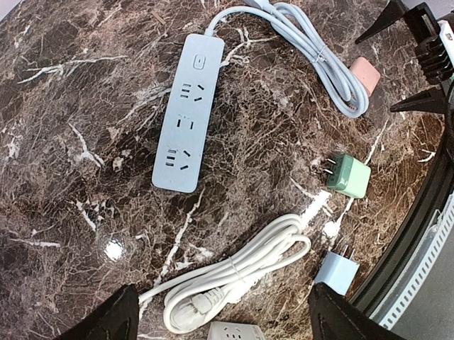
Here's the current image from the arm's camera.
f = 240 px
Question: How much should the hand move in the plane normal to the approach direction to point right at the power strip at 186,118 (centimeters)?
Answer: left 3.7 cm; up 3.9 cm

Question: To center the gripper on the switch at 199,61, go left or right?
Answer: left

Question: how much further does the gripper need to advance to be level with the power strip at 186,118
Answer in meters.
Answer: around 0.171 m

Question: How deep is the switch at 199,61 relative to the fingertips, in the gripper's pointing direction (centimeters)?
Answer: around 20.1 cm

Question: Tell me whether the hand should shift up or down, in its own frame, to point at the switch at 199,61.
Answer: up

